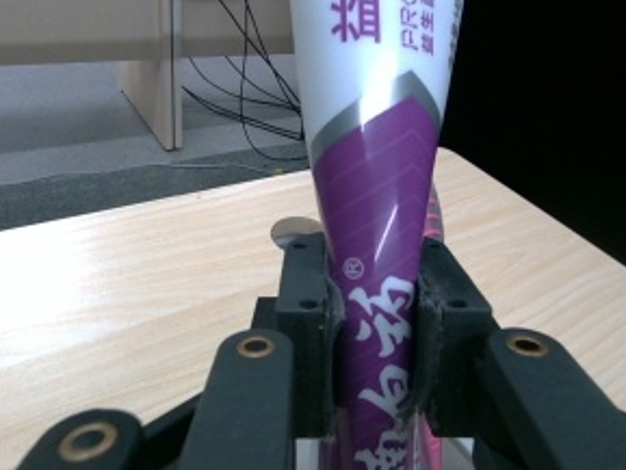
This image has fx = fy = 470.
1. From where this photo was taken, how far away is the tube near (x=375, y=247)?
8.1 cm
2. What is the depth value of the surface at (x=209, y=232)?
36.3 cm
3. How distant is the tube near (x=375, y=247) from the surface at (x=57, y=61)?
154.2 cm
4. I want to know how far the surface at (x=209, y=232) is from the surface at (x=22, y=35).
125.0 cm
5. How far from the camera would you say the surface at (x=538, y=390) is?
5.9 cm
